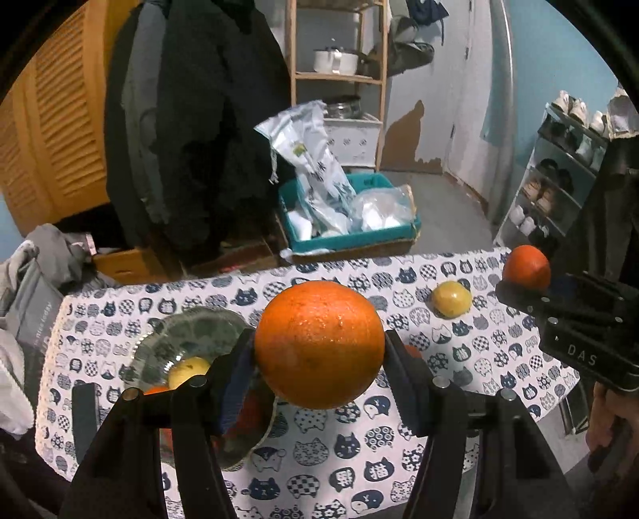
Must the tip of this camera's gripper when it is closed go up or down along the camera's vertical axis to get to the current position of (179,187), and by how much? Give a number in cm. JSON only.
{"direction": "up", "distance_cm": 21.6}

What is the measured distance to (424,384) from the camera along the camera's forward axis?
0.07m

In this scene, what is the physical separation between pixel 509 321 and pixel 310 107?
67.4cm

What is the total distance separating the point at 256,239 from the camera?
83.0 centimetres

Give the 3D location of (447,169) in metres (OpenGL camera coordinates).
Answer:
(1.055, 0.808, -1.671)

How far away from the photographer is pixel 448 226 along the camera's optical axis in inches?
48.35

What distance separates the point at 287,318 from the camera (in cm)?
9.7

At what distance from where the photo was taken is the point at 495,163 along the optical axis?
125.4 cm

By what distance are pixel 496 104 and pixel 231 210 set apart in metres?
1.77

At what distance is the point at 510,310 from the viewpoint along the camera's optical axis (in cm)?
40.2

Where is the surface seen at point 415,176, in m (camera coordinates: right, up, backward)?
(0.732, 0.696, -1.644)

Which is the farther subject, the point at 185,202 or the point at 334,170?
the point at 334,170

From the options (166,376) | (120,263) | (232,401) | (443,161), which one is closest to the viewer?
(232,401)

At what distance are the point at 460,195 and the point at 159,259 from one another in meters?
1.84

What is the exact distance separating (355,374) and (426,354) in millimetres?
325

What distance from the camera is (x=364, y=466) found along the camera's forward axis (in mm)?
227

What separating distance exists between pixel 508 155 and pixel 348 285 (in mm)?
1415

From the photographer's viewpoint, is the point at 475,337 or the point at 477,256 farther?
the point at 477,256

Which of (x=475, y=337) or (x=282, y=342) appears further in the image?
(x=475, y=337)

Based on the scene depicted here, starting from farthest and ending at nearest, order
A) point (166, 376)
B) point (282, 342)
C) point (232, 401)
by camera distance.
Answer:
point (166, 376) > point (282, 342) > point (232, 401)

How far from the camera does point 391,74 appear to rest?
0.64 metres

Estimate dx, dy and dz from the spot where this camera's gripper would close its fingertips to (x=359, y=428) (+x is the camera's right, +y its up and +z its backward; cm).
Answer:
(5.4, -17.2, -13.6)

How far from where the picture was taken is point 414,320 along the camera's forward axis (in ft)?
1.31

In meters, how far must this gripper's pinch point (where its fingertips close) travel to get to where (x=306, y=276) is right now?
0.30

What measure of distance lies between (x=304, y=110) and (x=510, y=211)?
1141mm

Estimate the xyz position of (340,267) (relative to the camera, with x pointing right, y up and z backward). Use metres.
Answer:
(0.041, 0.003, -0.446)

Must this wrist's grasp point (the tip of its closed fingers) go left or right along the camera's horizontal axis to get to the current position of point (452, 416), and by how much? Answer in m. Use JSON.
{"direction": "right", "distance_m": 0.039}
